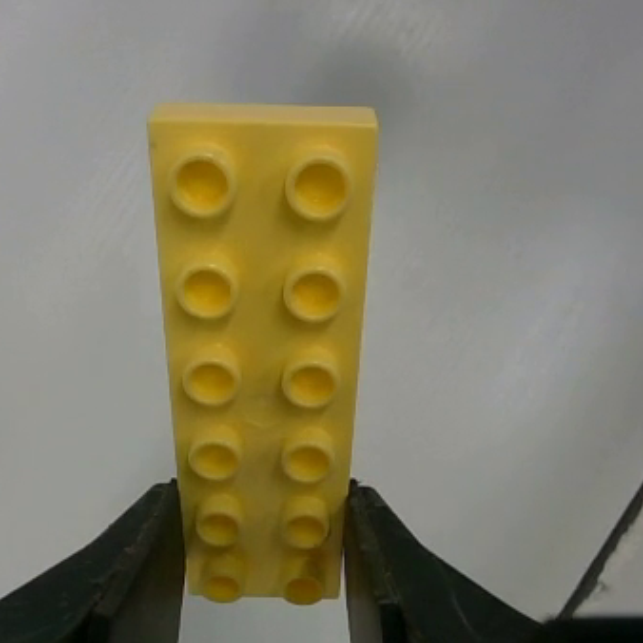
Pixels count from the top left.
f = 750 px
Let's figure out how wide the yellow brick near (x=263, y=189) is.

30 millimetres

